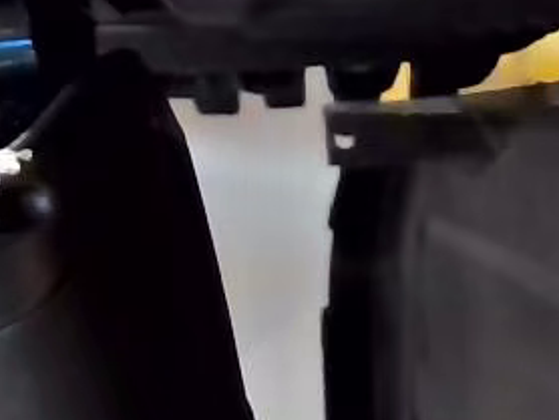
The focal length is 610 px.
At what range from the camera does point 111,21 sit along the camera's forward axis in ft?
0.23

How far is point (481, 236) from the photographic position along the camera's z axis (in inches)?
4.14

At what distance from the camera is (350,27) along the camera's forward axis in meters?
0.07

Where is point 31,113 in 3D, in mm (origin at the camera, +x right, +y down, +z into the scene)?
(-24, -9, 58)

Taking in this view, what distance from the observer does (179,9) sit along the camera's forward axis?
0.213ft

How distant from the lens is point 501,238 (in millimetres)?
115

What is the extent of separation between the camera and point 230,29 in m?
0.07

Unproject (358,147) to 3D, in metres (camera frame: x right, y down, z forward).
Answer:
(0.016, -0.013, 0.123)

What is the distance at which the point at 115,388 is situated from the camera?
0.05 metres

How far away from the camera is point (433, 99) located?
0.382 feet

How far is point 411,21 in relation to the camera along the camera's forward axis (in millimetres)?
72

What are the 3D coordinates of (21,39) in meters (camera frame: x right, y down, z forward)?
(-0.025, -0.016, 0.056)
